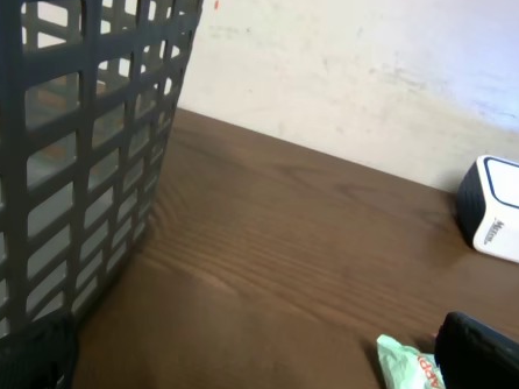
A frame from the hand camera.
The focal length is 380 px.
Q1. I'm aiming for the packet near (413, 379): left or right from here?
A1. Should be right.

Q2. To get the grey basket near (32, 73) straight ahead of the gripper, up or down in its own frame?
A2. Go up.

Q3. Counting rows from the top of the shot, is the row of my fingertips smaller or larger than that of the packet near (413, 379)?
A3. The row number is smaller for the fingertips.

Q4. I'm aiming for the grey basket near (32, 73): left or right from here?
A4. Should be left.

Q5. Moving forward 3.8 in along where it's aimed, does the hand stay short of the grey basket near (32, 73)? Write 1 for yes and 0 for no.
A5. 0

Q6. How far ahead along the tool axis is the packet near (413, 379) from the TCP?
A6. The packet near (413, 379): 109 mm.

